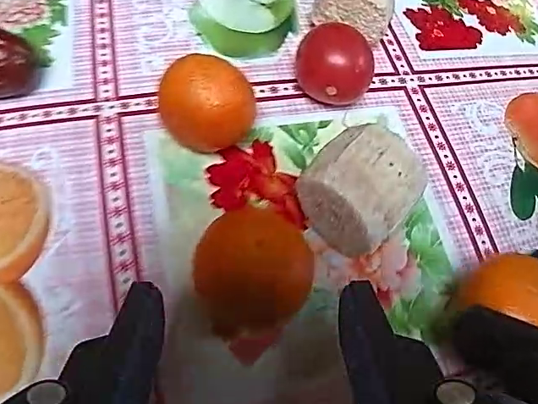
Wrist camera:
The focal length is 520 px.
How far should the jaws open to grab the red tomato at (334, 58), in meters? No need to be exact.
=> 0.03
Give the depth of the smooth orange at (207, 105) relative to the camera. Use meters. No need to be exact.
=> 0.16
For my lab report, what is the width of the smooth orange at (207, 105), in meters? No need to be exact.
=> 0.03
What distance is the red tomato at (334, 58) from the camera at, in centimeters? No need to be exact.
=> 18
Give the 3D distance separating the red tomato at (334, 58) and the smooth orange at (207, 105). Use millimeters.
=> 51
